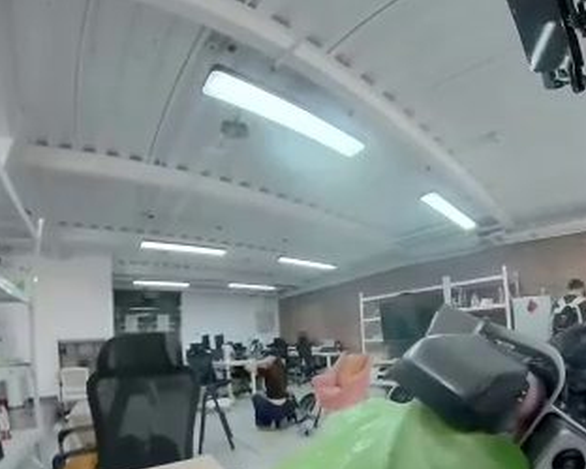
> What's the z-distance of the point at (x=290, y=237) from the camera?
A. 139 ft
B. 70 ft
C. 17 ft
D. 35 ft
C
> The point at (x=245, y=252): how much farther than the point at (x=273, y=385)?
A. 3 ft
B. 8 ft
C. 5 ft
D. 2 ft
B
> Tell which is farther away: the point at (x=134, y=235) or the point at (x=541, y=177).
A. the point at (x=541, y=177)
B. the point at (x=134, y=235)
B
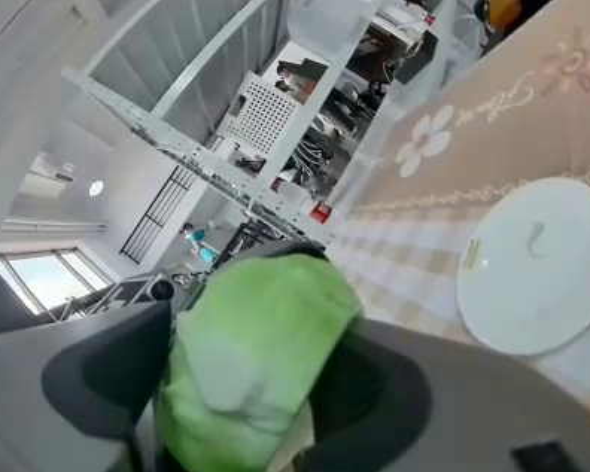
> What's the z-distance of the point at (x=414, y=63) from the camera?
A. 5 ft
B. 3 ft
B
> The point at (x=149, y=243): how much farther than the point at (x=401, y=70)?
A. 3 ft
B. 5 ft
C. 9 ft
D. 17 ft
D
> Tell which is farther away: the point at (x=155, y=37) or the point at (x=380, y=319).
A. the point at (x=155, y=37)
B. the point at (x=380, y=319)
A
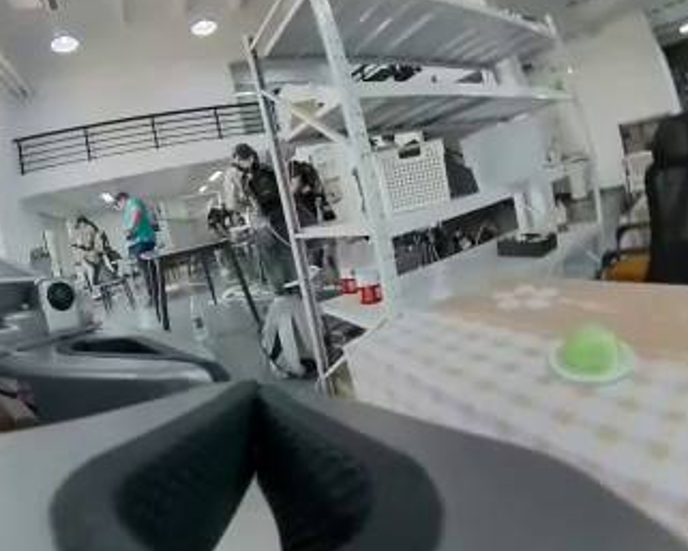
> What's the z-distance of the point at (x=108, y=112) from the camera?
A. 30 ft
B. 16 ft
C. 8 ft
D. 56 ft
B
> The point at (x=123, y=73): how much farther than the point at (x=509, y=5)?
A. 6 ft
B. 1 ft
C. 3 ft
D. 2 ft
A
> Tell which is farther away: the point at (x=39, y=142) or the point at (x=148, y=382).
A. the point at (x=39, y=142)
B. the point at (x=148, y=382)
A
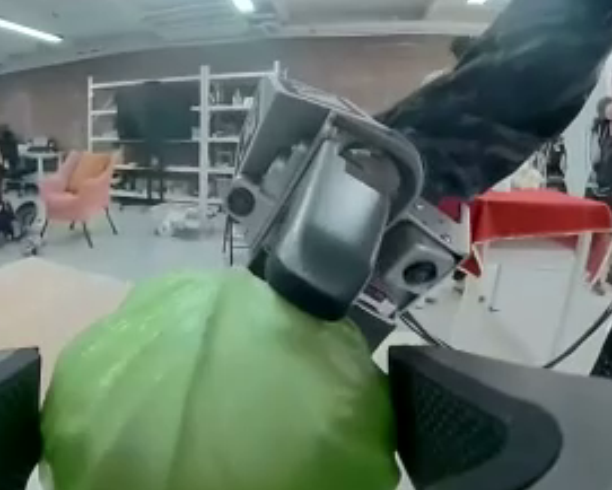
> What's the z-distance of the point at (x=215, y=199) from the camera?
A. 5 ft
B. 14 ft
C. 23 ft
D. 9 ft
B
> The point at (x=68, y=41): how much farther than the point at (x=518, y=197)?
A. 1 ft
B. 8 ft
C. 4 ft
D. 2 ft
B
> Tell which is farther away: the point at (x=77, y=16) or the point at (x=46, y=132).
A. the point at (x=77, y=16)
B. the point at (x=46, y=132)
B
